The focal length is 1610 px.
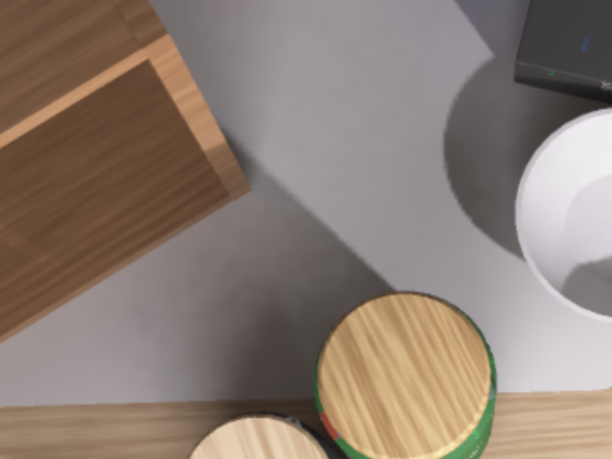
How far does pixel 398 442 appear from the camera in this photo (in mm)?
718

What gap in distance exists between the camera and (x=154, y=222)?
0.898 meters

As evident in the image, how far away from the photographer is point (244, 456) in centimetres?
76.3

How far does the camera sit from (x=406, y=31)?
36.26 inches

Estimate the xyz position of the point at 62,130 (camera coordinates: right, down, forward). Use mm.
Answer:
(-138, -56, 915)

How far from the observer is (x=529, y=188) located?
86.2 cm

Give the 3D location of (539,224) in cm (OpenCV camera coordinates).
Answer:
(12.7, -0.3, 87.1)

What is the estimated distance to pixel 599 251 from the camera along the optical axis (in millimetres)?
877

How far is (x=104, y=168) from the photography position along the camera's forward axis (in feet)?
2.978

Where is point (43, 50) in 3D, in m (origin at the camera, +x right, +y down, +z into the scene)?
(-0.108, -0.074, 0.663)

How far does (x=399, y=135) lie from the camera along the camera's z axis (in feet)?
2.978

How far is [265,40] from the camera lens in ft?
3.046
